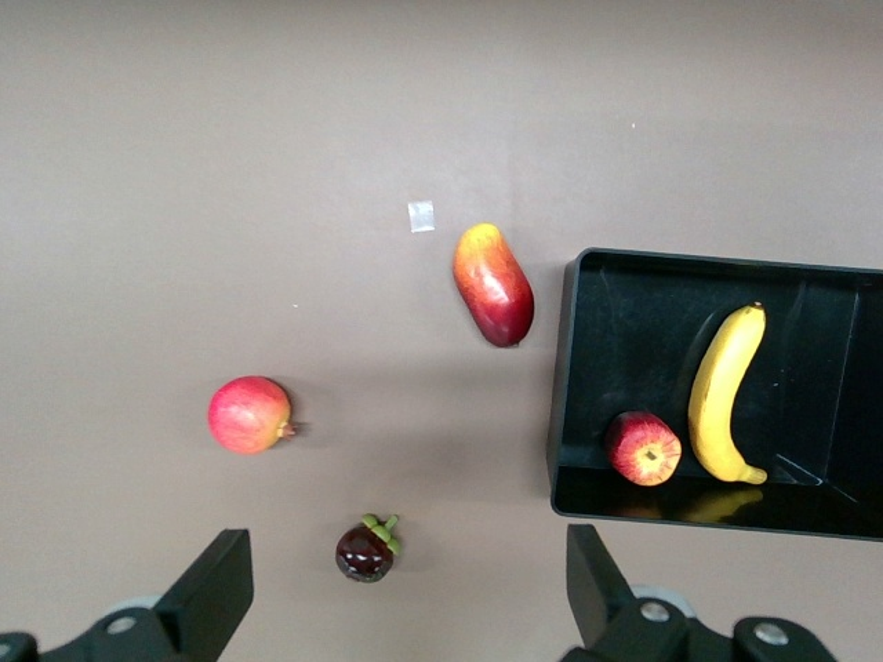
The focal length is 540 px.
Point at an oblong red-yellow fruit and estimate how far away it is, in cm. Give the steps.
Position in the image: (493, 284)
Edges: (464, 234), (522, 339)
Span in pixels = √((522 − 464)² + (339 − 234)²) = 120 px
True span ≈ 11.6 cm
Distance = focal length × true span / span in pixels = 540 × 11.6 / 120 = 52.2 cm
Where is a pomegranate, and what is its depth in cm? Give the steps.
Position in the image: (250, 413)
Edges: (209, 422), (292, 408)
Span in pixels = √((292 − 209)² + (422 − 408)²) = 84 px
True span ≈ 7.9 cm
Distance = focal length × true span / span in pixels = 540 × 7.9 / 84 = 50.8 cm
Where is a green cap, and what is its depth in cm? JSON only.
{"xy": [381, 533], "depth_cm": 56.2}
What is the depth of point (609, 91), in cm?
52.4
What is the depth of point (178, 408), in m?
0.586
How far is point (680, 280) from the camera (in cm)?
54.5
